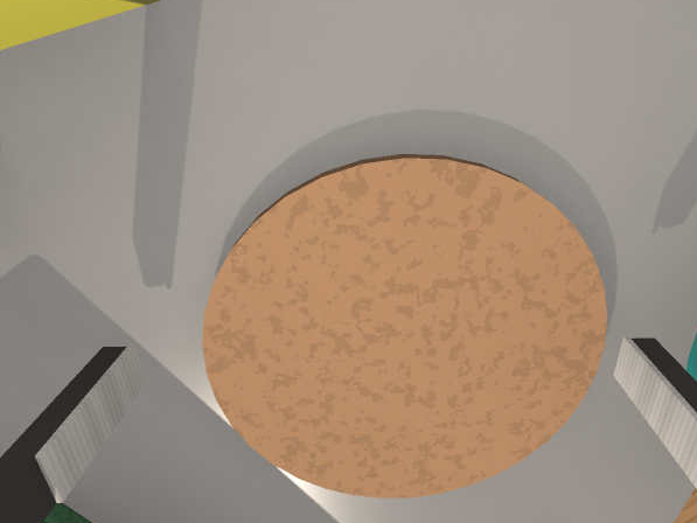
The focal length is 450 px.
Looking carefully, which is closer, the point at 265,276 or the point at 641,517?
the point at 265,276

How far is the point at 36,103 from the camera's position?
8.4 centimetres

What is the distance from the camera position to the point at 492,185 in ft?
0.278

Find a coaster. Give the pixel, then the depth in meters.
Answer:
[404,326], 0.098 meters

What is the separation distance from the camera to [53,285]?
0.099m

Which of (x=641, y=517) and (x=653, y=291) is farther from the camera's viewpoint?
(x=641, y=517)

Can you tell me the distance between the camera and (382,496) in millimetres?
120

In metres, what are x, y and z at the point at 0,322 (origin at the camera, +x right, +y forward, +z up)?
(-0.075, 0.103, -0.013)

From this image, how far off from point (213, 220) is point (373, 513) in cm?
9.5

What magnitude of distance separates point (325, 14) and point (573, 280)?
0.072m

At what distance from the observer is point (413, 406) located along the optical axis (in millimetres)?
107

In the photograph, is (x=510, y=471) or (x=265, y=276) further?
(x=510, y=471)

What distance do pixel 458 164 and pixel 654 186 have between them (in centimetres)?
4.3

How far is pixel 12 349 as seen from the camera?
0.348ft

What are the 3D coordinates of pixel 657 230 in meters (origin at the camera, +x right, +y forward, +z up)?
(0.067, 0.092, 0.007)

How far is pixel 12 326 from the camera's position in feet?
0.339

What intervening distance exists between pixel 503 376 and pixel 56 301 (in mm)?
101

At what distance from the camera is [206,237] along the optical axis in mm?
94
